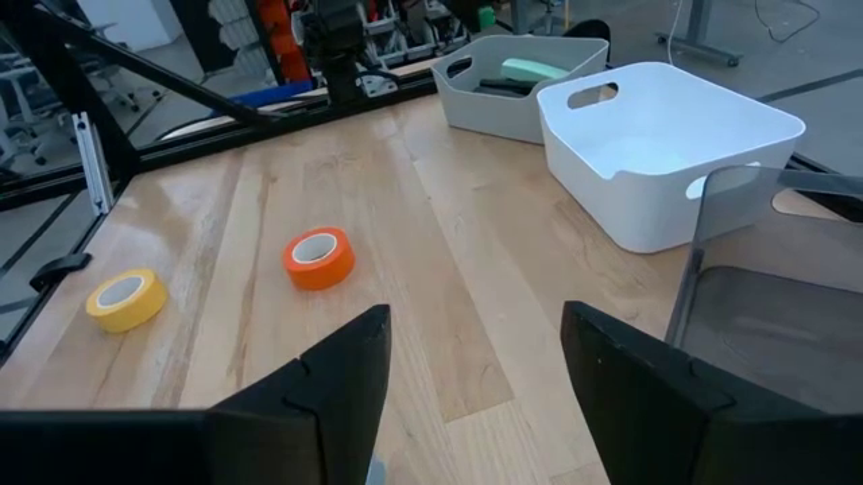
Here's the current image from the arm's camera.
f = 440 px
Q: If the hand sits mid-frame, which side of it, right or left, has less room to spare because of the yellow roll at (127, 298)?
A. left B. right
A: A.
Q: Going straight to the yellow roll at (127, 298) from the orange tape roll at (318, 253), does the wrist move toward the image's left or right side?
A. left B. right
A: A.
